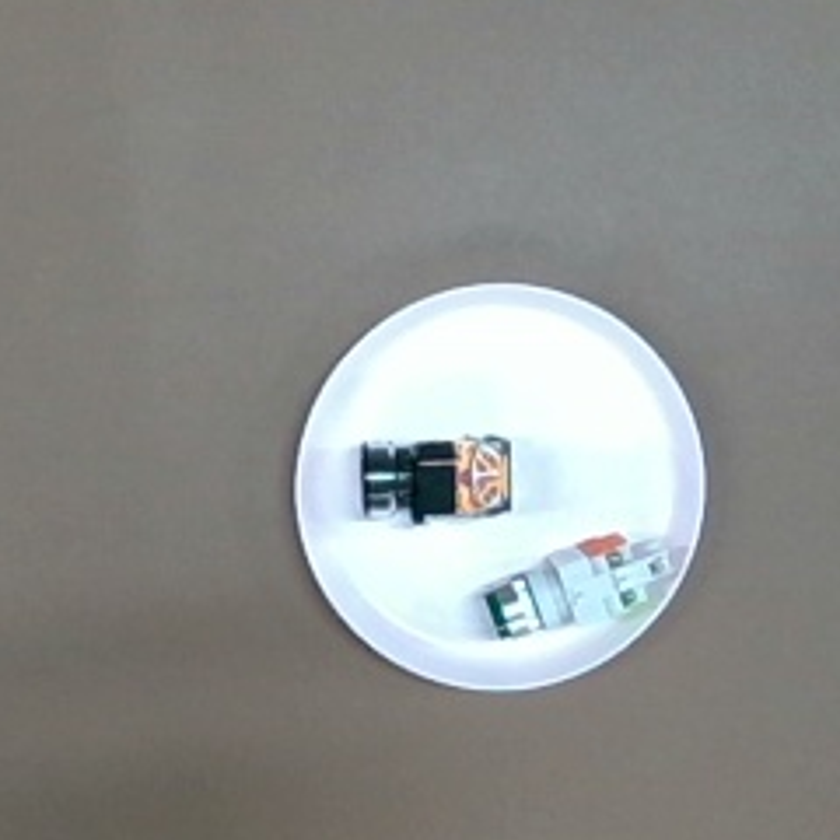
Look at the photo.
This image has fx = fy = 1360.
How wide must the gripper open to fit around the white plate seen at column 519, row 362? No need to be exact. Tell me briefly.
The white plate seen at column 519, row 362: about 19 cm.
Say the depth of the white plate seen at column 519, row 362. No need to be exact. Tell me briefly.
About 62 cm.
